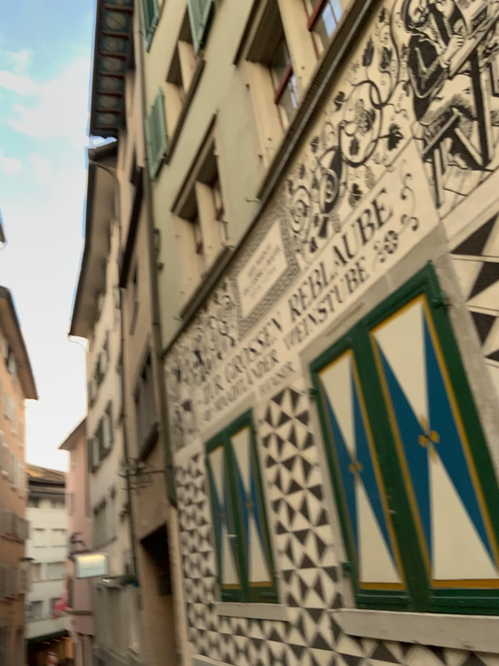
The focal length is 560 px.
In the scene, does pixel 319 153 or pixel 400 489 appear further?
pixel 319 153

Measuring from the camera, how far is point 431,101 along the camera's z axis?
2.72 metres

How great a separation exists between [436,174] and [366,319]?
37.0 inches

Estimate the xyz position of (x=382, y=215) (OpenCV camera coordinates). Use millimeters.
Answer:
(739, -647, 3156)

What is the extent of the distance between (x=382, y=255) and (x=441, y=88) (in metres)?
0.89

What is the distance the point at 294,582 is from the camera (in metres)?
4.21

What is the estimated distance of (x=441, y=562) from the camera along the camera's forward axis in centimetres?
269

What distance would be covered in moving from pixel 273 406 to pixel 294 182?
1.77 meters

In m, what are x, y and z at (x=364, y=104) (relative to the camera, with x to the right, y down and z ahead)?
(0.66, -1.33, 3.29)

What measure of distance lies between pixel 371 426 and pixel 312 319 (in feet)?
3.28

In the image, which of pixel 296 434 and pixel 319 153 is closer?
pixel 319 153

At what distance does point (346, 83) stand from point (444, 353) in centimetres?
186

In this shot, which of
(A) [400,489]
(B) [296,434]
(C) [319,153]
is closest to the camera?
(A) [400,489]

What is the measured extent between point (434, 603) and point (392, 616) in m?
0.39

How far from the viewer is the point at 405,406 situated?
294cm

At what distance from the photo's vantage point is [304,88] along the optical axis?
4066 millimetres

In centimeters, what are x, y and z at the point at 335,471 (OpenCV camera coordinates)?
(55, 91, 366)

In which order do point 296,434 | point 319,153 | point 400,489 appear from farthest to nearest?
point 296,434 → point 319,153 → point 400,489

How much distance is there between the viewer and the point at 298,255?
4.19m

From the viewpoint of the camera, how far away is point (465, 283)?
255 cm

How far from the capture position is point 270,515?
4.55 metres

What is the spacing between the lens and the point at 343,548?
3564 mm
